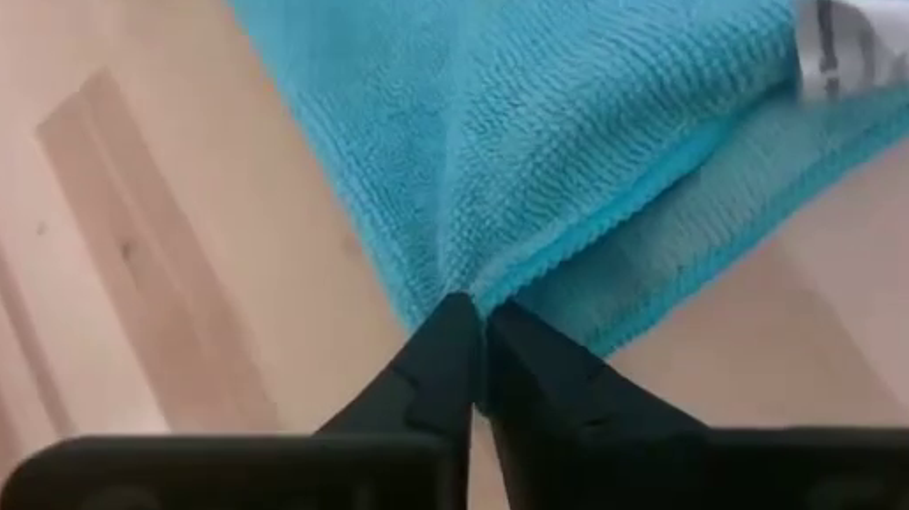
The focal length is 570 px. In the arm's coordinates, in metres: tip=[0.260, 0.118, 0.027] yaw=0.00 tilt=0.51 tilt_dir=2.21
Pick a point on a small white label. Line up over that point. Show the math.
Small white label: at (874, 37)
Where the gripper would land: (510, 292)
Offset right in the picture ≈ 0.073 m
Offset up in the picture ≈ 0.052 m
Picture right, in the arm's axes = (cos(yaw), sin(yaw)) = (cos(0.00), sin(0.00)) = (1.000, 0.000)
Picture up, in the arm's axes = (-sin(yaw), cos(yaw)) = (0.000, 1.000)
Move = offset right × picture right + offset up × picture up = 0.073 × (1.000, 0.000) + 0.052 × (0.000, 1.000) = (0.073, 0.052) m
Goal = tip + move = (0.260, 0.118) + (0.073, 0.052) = (0.333, 0.170) m
Length of the move = √(0.073² + 0.052²) = 0.090 m
Lined up already (within 0.02 m)? 0.090 ≥ 0.02, so no
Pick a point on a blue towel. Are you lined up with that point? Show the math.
Blue towel: at (526, 45)
Where the gripper would land: (510, 292)
Offset right in the picture ≈ 0.007 m
Offset up in the picture ≈ 0.059 m
Picture right, in the arm's axes = (cos(yaw), sin(yaw)) = (cos(0.00), sin(0.00)) = (1.000, 0.000)
Picture up, in the arm's axes = (-sin(yaw), cos(yaw)) = (0.000, 1.000)
Move = offset right × picture right + offset up × picture up = 0.007 × (1.000, 0.000) + 0.059 × (0.000, 1.000) = (0.007, 0.059) m
Goal = tip + move = (0.260, 0.118) + (0.007, 0.059) = (0.267, 0.177) m
Length of the move = √(0.007² + 0.059²) = 0.059 m
Lined up (within 0.02 m)? 0.059 ≥ 0.02, so no
